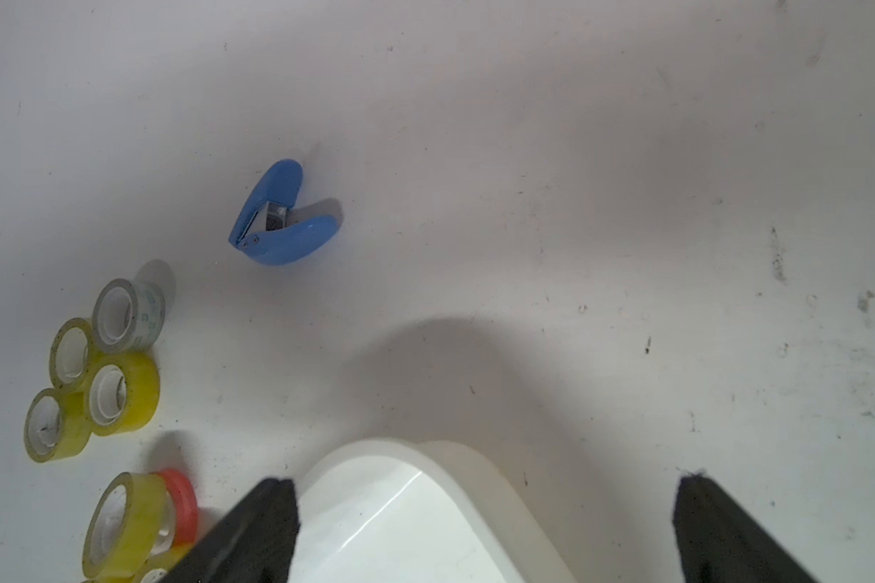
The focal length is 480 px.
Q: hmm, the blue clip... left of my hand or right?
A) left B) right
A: A
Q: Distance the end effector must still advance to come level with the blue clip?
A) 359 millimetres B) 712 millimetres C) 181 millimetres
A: C
